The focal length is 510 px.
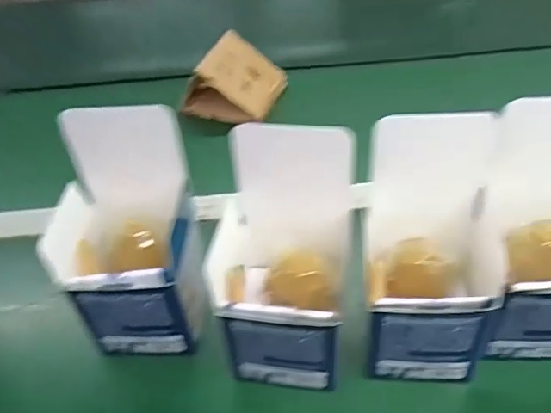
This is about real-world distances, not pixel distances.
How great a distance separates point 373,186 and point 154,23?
1.146 m

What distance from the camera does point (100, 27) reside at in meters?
1.241

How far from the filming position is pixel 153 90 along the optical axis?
1.400m

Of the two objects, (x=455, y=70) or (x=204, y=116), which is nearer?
(x=204, y=116)

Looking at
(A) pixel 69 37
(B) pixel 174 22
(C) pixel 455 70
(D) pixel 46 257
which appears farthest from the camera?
(B) pixel 174 22

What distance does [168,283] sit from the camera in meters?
0.367

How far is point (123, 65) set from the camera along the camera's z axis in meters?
1.306

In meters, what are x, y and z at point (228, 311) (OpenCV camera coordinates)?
(-0.031, 0.069, 0.337)

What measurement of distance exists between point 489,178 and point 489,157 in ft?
0.054

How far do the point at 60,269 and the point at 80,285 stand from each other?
18 millimetres

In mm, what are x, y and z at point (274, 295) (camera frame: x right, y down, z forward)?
(-1, 65, 376)

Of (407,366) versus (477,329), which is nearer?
(477,329)

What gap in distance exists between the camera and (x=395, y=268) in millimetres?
367

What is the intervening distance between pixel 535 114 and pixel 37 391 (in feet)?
1.781

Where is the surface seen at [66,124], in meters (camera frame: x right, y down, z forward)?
(-0.146, -0.058, 0.362)

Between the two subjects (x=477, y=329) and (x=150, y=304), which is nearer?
(x=477, y=329)

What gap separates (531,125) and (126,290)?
0.301 metres

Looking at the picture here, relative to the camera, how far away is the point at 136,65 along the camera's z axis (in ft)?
4.368

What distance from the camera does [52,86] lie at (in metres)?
1.170

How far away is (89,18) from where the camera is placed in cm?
121.1

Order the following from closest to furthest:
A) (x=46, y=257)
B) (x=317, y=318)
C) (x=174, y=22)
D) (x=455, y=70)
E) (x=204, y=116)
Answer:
(x=317, y=318)
(x=46, y=257)
(x=204, y=116)
(x=455, y=70)
(x=174, y=22)

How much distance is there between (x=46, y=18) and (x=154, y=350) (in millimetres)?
975

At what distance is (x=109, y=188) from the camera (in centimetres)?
40.0
